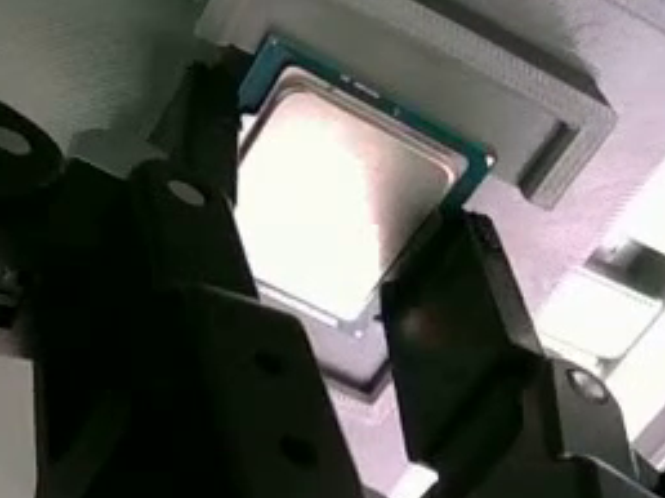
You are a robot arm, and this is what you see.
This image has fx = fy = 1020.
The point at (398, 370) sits 151 millimeters from the camera.
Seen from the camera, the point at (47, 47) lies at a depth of 148 millimeters.
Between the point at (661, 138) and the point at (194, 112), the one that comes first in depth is the point at (194, 112).
